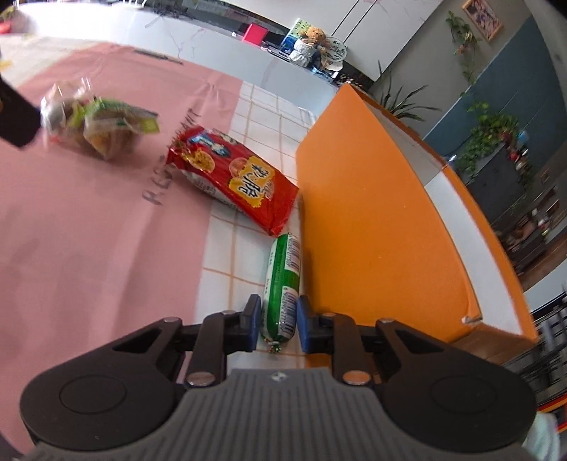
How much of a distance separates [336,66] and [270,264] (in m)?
1.84

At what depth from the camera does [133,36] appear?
1.04 meters

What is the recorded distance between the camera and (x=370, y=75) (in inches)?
64.76

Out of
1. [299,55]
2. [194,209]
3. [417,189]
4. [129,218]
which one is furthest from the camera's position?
[299,55]

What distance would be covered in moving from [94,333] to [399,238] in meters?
0.17

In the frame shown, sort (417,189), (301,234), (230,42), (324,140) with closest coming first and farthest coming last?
1. (417,189)
2. (301,234)
3. (324,140)
4. (230,42)

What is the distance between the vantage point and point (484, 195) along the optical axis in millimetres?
2283

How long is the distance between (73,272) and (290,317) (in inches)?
5.07

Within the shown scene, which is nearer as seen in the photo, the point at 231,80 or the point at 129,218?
the point at 129,218

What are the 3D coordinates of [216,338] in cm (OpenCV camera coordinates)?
(-2.0, 3.1, 7.6)

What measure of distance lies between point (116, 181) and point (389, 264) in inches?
7.58

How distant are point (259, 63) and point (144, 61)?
130.1 centimetres

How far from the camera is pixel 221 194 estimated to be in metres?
0.20

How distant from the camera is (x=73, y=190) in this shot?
145 millimetres

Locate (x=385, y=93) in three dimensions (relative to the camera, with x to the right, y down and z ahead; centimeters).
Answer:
(82.2, -113.7, 173.6)

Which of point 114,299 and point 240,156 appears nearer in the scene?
point 114,299

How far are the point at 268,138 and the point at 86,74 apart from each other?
0.893 feet

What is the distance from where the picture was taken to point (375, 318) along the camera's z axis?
11.2 cm

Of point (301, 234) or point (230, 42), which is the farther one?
point (230, 42)

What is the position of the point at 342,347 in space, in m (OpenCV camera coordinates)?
(0.019, 0.032, 0.073)

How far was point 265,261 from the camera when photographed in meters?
0.20

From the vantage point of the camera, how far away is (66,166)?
150 mm

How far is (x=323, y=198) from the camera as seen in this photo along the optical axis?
0.23 metres
